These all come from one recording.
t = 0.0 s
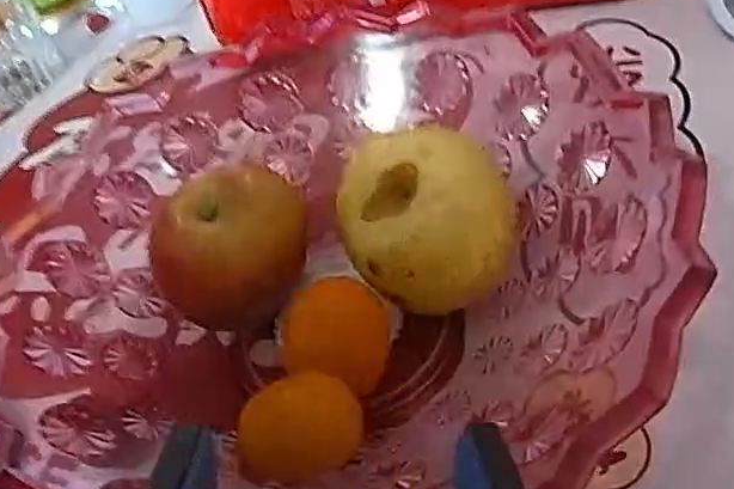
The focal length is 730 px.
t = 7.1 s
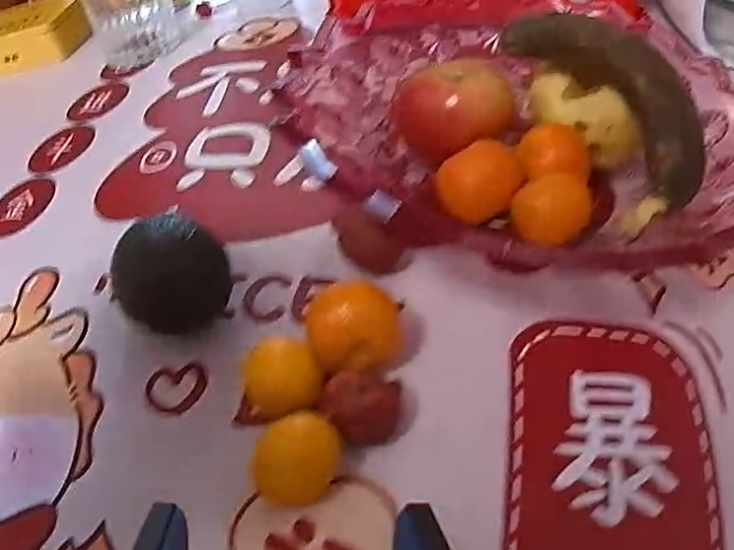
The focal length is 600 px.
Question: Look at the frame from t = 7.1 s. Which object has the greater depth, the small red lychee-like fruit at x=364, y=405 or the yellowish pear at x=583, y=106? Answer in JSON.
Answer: {"answer": "yellowish pear"}

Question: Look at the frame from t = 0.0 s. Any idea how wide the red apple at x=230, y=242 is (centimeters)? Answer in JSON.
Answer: {"answer_cm": 6.4}

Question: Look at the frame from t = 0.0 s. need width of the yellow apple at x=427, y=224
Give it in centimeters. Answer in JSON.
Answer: {"answer_cm": 6.7}

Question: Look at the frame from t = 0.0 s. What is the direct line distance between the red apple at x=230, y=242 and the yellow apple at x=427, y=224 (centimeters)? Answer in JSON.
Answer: {"answer_cm": 7.6}

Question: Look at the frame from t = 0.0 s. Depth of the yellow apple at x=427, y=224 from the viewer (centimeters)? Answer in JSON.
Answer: {"answer_cm": 24.8}

